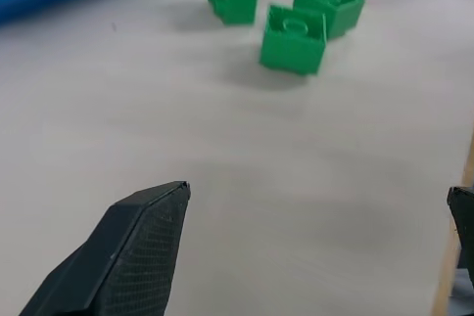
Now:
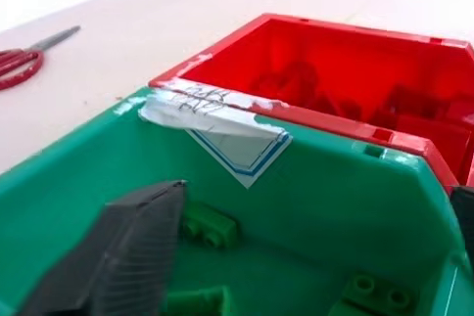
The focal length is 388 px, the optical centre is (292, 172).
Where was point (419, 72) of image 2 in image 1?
out of view
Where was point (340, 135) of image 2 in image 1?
out of view
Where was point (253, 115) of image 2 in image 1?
out of view
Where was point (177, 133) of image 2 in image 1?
out of view
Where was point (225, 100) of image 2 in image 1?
out of view
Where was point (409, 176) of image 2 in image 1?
out of view
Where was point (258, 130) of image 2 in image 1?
out of view
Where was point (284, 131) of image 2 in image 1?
out of view
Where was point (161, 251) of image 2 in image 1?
on the gripper
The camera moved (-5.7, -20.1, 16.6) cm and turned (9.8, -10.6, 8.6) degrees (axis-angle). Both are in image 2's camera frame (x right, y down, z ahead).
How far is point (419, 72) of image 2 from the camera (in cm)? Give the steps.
Match in image 1: out of view, so can't triangulate
Estimated depth ≈ 24.3 cm
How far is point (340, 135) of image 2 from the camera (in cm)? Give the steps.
Match in image 1: out of view, so can't triangulate
Estimated depth ≈ 16.4 cm
